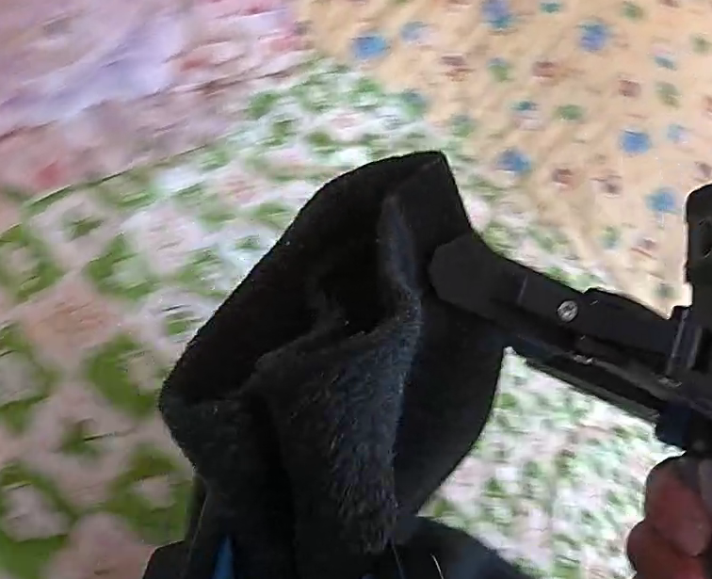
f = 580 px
Question: closer to camera: the spot @ 333,396 or the floral quilt @ 40,20?
Answer: Going with the spot @ 333,396.

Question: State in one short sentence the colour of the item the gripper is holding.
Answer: The item is black.

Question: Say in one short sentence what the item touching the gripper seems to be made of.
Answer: It seems to be made of soft, fuzzy fabric.

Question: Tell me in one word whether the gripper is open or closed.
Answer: Closed

